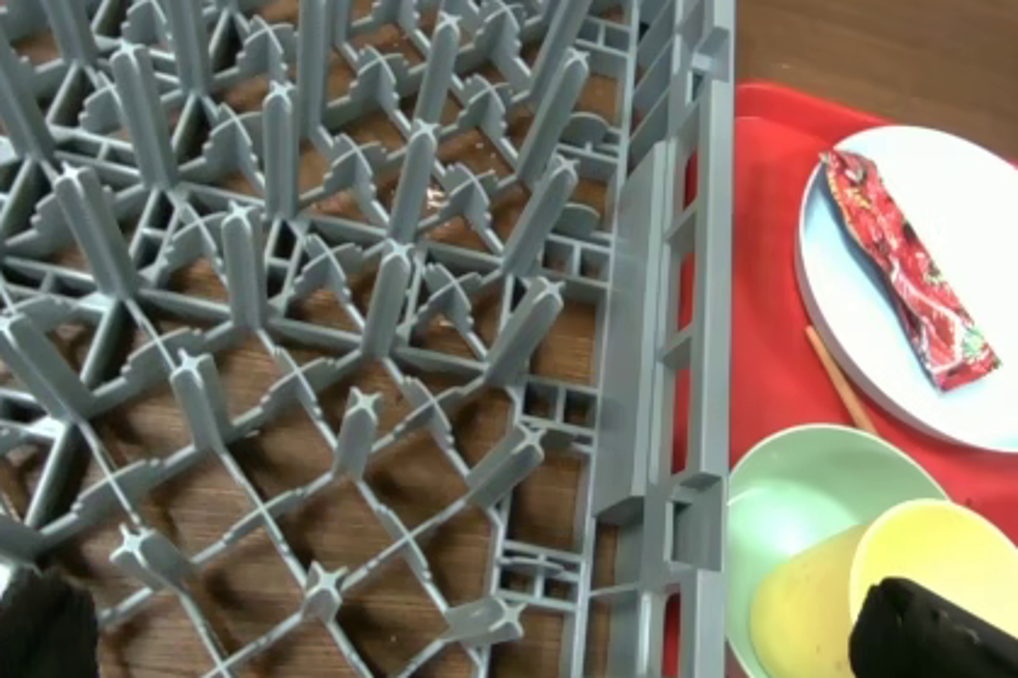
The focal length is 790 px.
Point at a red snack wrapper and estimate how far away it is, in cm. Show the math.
Pixel: (909, 268)
Edges: (828, 151), (972, 380)
Size in pixels = √((972 - 828)² + (380 - 151)²) = 271 px
True size ≈ 13.4 cm
Distance from the camera = focal length × true size / size in pixels = 790 × 13.4 / 271 = 39.1 cm
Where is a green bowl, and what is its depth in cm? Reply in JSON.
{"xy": [761, 516], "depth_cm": 34.4}
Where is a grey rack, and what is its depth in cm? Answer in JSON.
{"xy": [312, 268], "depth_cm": 31.9}
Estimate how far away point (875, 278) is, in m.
0.401
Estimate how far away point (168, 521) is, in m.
0.294
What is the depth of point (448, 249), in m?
0.350
